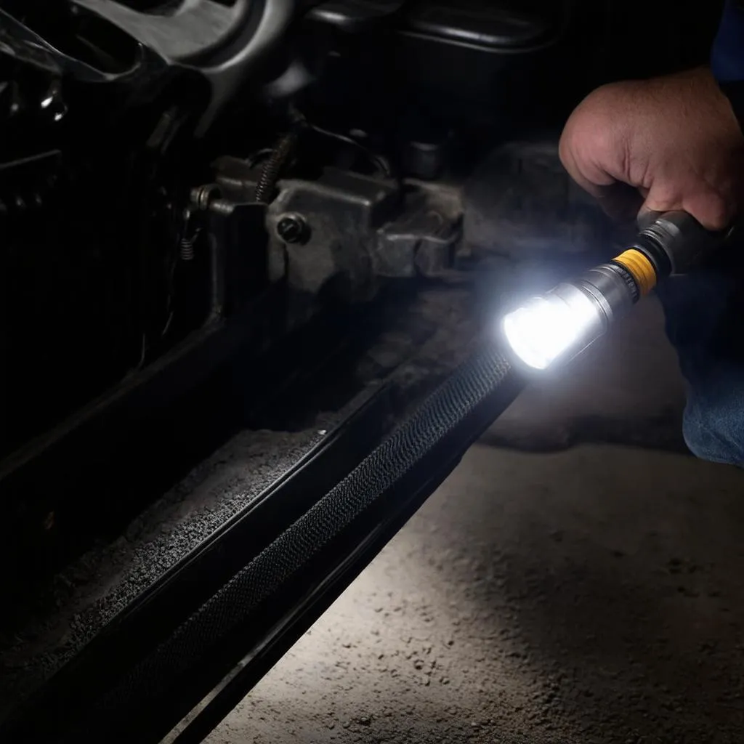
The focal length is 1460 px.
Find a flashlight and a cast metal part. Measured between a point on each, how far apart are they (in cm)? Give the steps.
Flashlight: pixel (607, 291), depth ~ 75.9 cm
Cast metal part: pixel (346, 226), depth ~ 100.2 cm
Gap across the image ~ 15.1 cm
Depth gap = 100.2 - 75.9 = 24.3 cm
Straight-line distance = sqrt(gap across the image**2 + depth gap**2) = sqrt(15.1**2 + 24.3**2) = 28.6 cm
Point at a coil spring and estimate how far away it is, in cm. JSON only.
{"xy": [275, 167], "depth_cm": 98.5}
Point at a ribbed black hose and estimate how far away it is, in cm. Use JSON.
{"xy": [313, 528], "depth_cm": 75.2}
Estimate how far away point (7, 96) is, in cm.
79.3
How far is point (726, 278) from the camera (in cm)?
88.6
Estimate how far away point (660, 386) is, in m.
1.226
